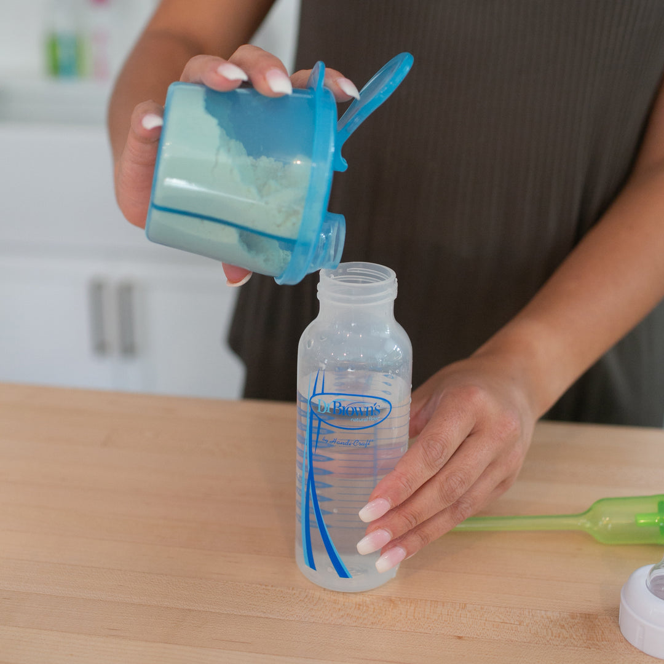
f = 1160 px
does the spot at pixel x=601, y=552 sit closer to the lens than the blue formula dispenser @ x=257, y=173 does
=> no
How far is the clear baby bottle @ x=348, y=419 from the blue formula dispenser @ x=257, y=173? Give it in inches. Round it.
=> 6 inches
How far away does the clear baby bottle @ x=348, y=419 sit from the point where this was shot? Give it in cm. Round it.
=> 61 centimetres
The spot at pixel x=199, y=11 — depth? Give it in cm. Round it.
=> 86 centimetres
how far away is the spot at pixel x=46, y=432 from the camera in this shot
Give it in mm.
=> 792 millimetres
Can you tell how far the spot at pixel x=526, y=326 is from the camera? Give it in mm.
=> 747 millimetres
